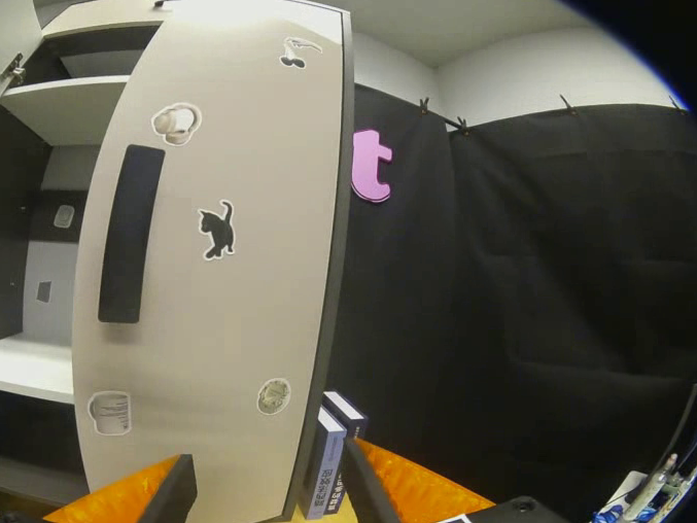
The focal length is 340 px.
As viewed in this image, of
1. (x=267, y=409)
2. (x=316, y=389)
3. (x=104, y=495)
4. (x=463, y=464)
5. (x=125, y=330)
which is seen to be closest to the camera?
(x=104, y=495)

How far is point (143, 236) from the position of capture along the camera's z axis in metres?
0.212

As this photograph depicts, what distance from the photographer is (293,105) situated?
35.2 cm

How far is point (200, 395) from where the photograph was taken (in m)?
0.267

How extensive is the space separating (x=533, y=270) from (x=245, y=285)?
3.099ft

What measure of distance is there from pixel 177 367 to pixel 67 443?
38.0cm

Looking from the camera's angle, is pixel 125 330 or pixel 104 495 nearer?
pixel 104 495

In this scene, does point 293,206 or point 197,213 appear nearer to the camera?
point 197,213

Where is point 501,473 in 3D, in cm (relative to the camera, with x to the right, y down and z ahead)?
(56.1, 70.1, 76.6)

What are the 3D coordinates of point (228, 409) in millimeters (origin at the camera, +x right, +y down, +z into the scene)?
(-117, 170, 284)

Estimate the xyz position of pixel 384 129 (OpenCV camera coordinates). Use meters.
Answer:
(0.151, -0.518, 1.056)

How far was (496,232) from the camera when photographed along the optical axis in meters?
1.056

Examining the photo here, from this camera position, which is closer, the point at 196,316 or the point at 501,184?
the point at 196,316

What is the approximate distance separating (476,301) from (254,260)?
0.913 metres

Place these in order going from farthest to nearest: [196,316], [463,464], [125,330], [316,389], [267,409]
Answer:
[463,464]
[316,389]
[267,409]
[196,316]
[125,330]

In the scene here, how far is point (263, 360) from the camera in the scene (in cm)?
31.1

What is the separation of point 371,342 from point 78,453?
0.805m

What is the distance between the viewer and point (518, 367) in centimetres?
88.3

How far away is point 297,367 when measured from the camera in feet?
1.104

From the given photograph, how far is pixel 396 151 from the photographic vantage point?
106.6 centimetres

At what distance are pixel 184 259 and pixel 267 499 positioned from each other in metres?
0.358

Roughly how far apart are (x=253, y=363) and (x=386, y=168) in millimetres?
894

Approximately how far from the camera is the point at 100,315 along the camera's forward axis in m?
0.189
